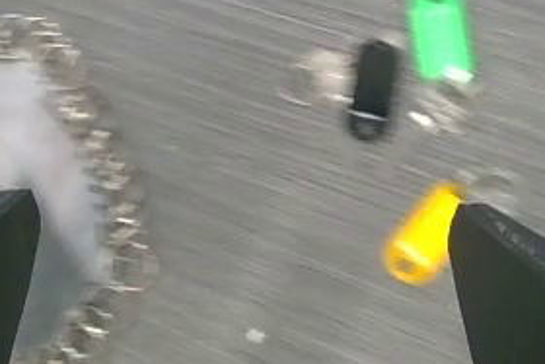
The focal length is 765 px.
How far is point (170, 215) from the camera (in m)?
0.343
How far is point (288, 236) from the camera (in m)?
0.328
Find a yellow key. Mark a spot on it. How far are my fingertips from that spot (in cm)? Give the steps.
Where the fingertips would meet: pixel (237, 224), depth ≈ 14.9 cm
Yellow key: pixel (419, 234), depth ≈ 31.2 cm
Forward = object depth - fingertip depth = 31.2 - 14.9 = 16.3 cm
Right of the fingertips ≈ 7.1 cm
Down from the fingertips ≈ 2.4 cm
Distance = √(forward² + right² + down²) = √(16.3² + 7.1² + 2.4²) = 17.9 cm
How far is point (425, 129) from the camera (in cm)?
33.2
